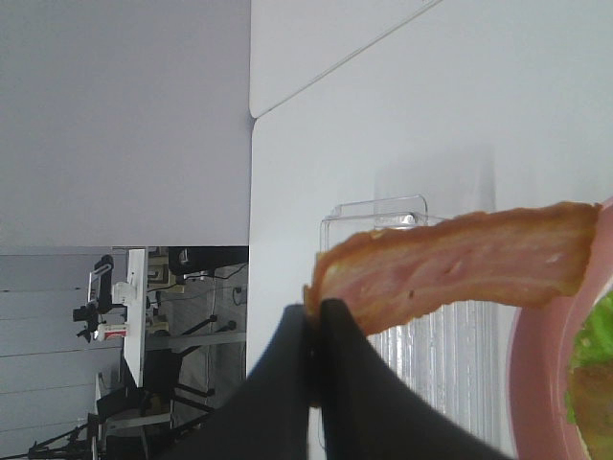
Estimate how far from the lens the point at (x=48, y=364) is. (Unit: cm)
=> 412.1 centimeters
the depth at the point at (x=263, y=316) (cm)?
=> 67.1 centimeters
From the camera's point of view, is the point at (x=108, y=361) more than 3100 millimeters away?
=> Yes
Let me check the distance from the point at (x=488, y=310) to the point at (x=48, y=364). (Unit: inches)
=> 182.3 inches
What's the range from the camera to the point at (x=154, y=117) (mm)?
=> 701 millimeters
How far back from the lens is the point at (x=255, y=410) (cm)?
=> 7.3 centimeters
